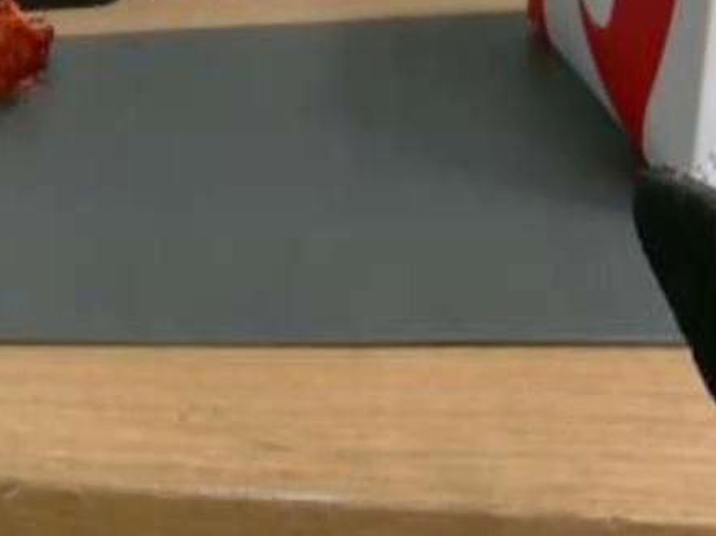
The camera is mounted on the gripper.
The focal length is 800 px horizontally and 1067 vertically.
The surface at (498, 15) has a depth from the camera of 587 mm.
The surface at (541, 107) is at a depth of 397 mm.
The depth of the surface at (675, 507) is 176 mm.
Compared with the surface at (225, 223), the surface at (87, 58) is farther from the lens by 230 mm.
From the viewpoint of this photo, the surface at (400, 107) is 406 mm away.
